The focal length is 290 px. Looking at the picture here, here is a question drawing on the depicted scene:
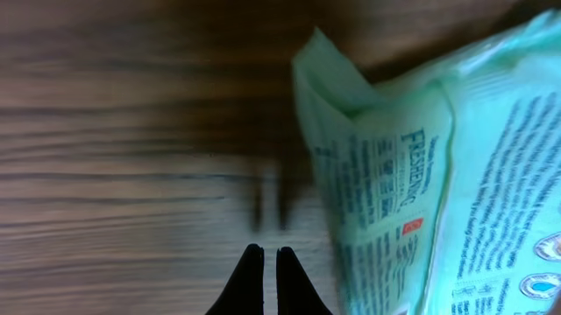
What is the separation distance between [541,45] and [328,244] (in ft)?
0.28

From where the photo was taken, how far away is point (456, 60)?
0.245 ft

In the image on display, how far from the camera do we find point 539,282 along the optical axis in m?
0.12

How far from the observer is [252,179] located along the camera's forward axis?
93 mm

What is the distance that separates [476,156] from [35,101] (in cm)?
13.0

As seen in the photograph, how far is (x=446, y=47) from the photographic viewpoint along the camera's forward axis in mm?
75

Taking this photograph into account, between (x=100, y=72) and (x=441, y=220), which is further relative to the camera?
(x=441, y=220)

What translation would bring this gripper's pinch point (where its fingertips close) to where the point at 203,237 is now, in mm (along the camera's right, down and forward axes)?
(-27, -5, 9)

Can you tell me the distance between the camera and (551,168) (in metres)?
0.09

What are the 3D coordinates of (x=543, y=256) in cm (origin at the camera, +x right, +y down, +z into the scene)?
(10.3, 3.9, 10.9)

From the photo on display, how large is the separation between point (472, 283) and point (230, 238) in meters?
0.10

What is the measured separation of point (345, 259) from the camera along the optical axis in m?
0.11

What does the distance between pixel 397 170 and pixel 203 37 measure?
6.8 centimetres

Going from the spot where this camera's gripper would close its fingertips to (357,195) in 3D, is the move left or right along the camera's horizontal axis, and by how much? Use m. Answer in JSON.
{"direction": "right", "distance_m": 0.026}

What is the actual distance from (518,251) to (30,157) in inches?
6.79

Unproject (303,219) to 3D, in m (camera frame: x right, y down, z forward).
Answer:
(0.009, 0.023, 0.101)

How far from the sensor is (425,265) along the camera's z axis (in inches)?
4.23

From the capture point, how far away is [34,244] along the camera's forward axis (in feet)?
0.34

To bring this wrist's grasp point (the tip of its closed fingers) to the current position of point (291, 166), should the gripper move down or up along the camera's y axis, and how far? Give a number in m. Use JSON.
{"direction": "up", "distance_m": 0.031}

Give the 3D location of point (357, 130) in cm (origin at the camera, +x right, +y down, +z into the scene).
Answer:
(2.3, -0.7, 8.3)

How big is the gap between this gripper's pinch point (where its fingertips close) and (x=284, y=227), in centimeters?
1.2

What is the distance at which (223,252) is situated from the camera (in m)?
0.11

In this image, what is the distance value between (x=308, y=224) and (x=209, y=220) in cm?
3.5

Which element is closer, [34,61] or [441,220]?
[34,61]
